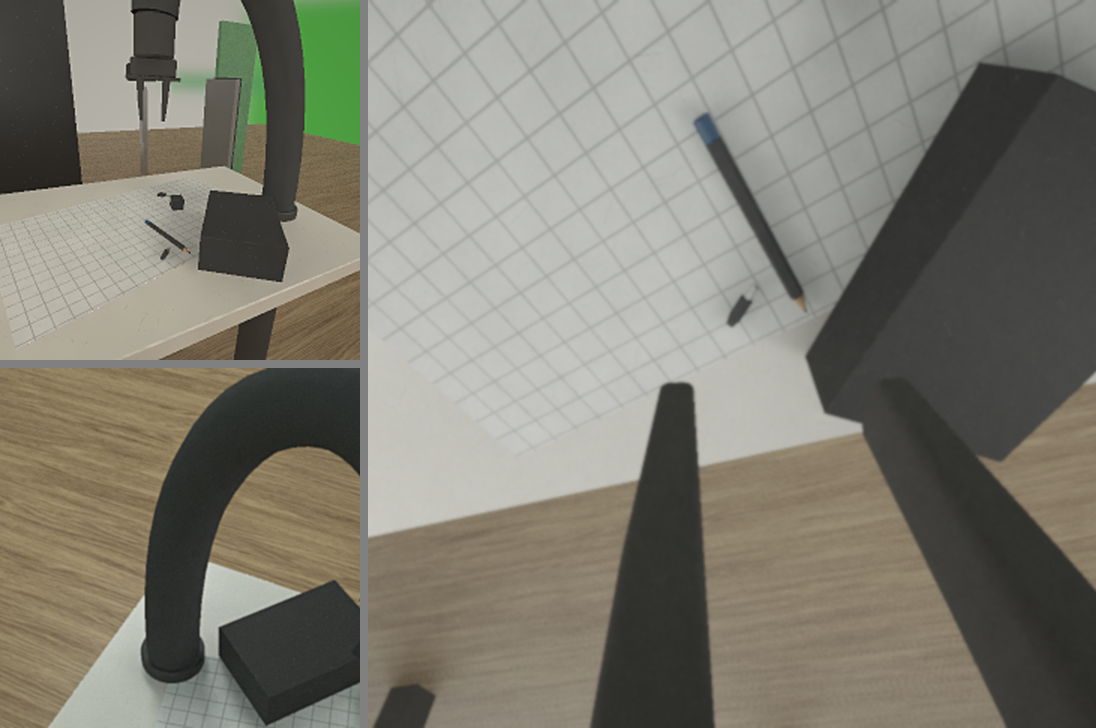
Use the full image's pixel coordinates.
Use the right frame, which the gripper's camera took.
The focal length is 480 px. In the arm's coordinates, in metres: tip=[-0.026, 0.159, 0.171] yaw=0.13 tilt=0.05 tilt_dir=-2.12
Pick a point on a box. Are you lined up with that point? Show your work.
Box: at (1007, 260)
Spot straight below the gripper: (721, 153)
Gap right in the picture ≈ 0.136 m
Gap up in the picture ≈ -0.038 m
Picture right, in the arm's axes = (cos(yaw), sin(yaw)) = (cos(0.13), sin(0.13)) = (0.992, 0.130)
Picture up, in the arm's axes = (-sin(yaw), cos(yaw)) = (-0.130, 0.992)
Move = gap right · picture right + gap up · picture up = 0.136 · (0.992, 0.130) + (-0.038) · (-0.130, 0.992) = (0.140, -0.020) m
Target = tip + move = (-0.026, 0.159) + (0.140, -0.020) = (0.114, 0.139) m
Length of the move = √(0.140² + (-0.020)²) = 0.141 m
Lined up (within 0.02 m)? 0.141 ≥ 0.02, so no
